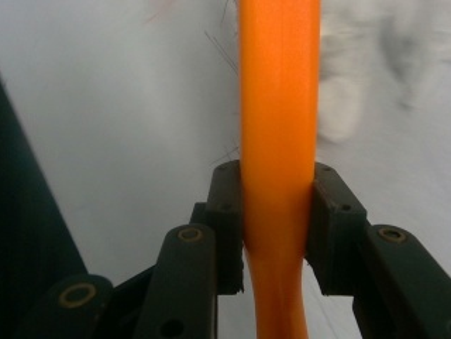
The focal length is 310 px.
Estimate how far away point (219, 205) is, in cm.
7.9
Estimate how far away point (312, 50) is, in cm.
8.2
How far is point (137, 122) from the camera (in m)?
0.175
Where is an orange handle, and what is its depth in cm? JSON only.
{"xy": [279, 23], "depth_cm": 7.8}
